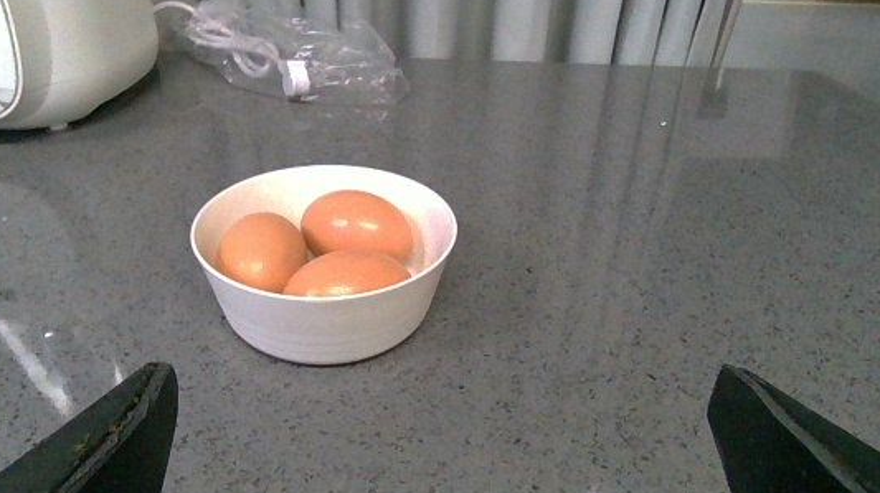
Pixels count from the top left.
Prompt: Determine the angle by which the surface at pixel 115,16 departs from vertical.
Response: roughly 0 deg

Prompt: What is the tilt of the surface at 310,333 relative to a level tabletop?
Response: roughly 75 deg

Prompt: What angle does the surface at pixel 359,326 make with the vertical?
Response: roughly 16 deg

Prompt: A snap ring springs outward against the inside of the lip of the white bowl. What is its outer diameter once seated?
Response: roughly 112 mm

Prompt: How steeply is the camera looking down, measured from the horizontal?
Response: roughly 31 deg

